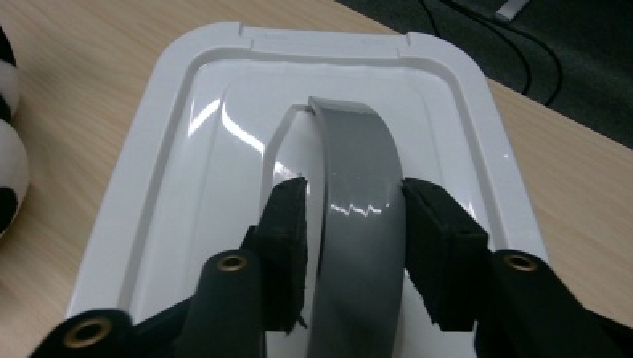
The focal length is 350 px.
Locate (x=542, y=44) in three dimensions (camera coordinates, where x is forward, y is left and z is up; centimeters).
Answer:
(140.0, -92.2, 55.1)

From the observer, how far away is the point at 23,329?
23.1 cm

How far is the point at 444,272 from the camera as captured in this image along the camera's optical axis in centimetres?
7.4

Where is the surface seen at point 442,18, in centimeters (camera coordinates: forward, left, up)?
(145.3, -53.0, 67.4)

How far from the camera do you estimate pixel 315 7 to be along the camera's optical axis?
1.374 feet

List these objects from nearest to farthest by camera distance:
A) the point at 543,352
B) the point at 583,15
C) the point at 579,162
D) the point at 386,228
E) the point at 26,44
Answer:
the point at 543,352 → the point at 386,228 → the point at 579,162 → the point at 26,44 → the point at 583,15

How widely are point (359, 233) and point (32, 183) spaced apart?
310 millimetres

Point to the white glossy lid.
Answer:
[183, 159]

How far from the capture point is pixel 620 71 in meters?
1.356

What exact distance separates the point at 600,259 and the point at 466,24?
4.656 feet

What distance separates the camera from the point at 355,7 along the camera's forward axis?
4.774 feet

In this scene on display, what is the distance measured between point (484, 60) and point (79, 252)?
4.771 ft

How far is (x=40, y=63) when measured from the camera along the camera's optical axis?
350mm

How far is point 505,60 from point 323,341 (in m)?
1.544

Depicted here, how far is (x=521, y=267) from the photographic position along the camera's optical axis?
68 mm

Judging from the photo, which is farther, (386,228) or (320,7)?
(320,7)

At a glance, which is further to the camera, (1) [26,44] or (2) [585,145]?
(1) [26,44]

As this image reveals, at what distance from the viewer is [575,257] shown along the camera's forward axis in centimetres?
27.4
